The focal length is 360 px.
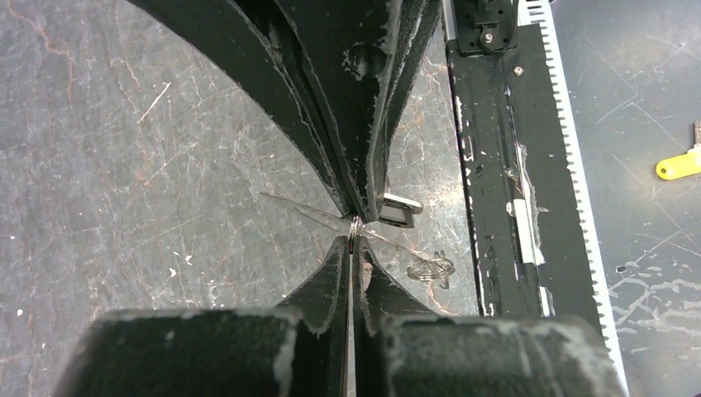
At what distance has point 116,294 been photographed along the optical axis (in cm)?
42.8

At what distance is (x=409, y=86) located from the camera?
122 millimetres

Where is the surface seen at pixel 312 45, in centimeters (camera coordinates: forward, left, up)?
(6.6, 0.8, 2.8)

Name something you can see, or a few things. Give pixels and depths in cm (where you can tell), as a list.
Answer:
- black base rail [496,165]: 40.7 cm
- keyring [354,225]
- yellow-tagged key [678,165]: 37.7 cm

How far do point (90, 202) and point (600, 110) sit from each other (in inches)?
24.94

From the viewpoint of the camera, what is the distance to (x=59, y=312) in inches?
17.01

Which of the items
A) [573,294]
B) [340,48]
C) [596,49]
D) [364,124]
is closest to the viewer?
[340,48]

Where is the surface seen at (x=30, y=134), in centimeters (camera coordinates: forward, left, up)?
(49.1, 45.2, 9.0)

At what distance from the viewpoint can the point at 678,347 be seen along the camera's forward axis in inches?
13.64

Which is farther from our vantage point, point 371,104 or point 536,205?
point 536,205

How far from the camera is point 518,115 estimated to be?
0.41 meters

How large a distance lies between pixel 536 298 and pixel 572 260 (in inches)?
2.20

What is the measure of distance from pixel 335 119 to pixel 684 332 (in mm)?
446

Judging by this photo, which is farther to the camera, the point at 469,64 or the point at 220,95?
the point at 220,95

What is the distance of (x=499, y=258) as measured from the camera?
38.5 cm

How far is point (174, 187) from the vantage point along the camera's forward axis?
1.471 ft

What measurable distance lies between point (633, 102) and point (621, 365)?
0.28m

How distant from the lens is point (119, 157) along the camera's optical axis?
0.47 m
